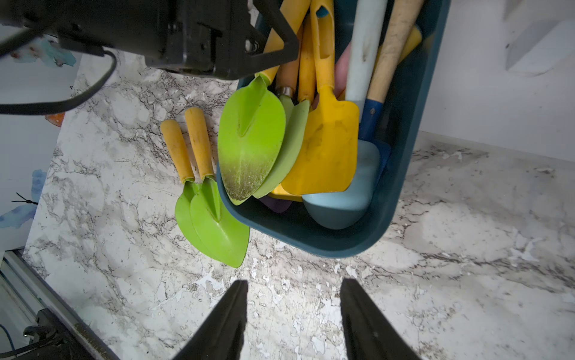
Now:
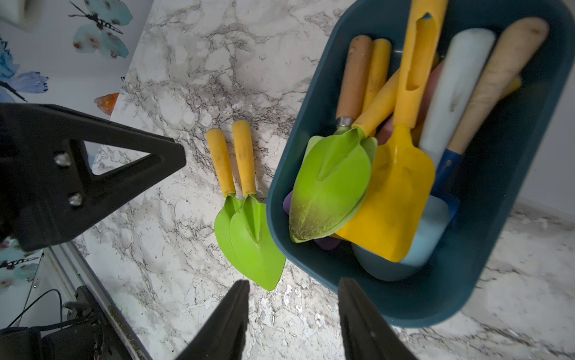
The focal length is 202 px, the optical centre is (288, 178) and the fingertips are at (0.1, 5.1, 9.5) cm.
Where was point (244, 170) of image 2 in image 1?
[199, 153]
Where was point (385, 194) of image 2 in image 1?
[325, 146]
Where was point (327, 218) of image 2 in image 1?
[260, 168]
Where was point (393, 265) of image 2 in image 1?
[340, 212]
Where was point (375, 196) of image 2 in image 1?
[317, 149]
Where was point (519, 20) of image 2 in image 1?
out of view
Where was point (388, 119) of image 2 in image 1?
[317, 84]
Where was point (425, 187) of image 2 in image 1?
[353, 129]
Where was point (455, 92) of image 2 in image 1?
[364, 45]
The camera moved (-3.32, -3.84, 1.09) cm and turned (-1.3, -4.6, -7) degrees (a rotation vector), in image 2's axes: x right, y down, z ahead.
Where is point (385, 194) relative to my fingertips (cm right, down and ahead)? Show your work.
Same point in image 1: (325, 146)
Lens distortion: small, but non-square pixels can throw off triangulation
Depth ≈ 16.5 cm
Right of the camera = (x − centre x) × depth / focal length = (385 − 288) × 16.5 / 202 = 7.9 cm
Down from the camera = (y − centre y) × depth / focal length = (194 − 178) × 16.5 / 202 = 1.3 cm
From the fingertips = (right, down, depth) − fingertips = (7.9, 1.3, 16.5) − (0.1, 5.1, 9.5) = (7.8, -3.8, 7.0) cm
Between the fingers? no
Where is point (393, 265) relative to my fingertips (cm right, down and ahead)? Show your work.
Same point in image 1: (340, 212)
Lens distortion: small, but non-square pixels can throw off triangulation
Depth ≈ 18.7 cm
Right of the camera ≈ 9.7 cm
Down from the camera ≈ 7.4 cm
From the fingertips = (right, down, depth) − fingertips = (9.7, 7.4, 18.7) − (0.1, 5.1, 9.5) = (9.6, 2.3, 9.2) cm
Between the fingers? no
